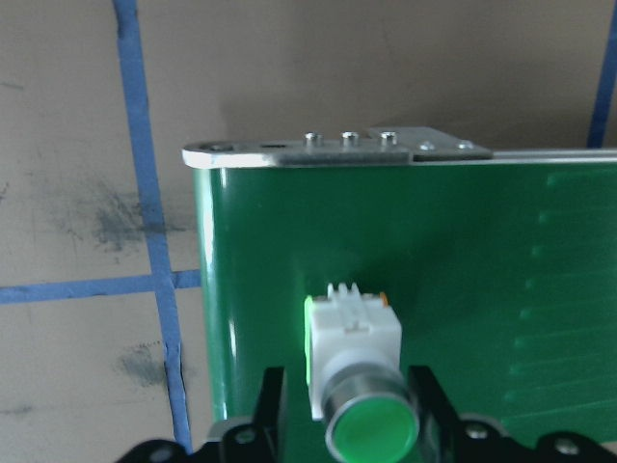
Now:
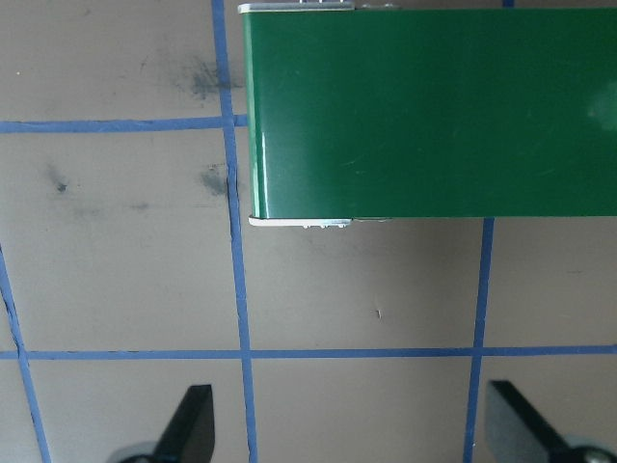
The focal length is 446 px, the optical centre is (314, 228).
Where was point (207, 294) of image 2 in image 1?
out of view
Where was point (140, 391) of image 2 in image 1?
out of view
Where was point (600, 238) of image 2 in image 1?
out of view
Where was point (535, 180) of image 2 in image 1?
out of view
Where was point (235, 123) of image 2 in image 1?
[176, 285]
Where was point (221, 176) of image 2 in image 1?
[155, 359]
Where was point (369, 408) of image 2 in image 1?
out of view
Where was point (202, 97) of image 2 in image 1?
[117, 248]
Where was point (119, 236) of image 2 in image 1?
out of view
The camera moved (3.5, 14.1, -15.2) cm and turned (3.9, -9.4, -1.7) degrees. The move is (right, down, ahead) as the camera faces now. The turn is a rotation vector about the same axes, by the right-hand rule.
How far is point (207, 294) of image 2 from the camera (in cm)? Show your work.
Match in image 1: out of view, so can't triangulate
Depth by eye ≈ 45.1 cm
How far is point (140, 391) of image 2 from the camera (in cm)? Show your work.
Match in image 1: out of view, so can't triangulate
Depth by eye ≈ 48.5 cm
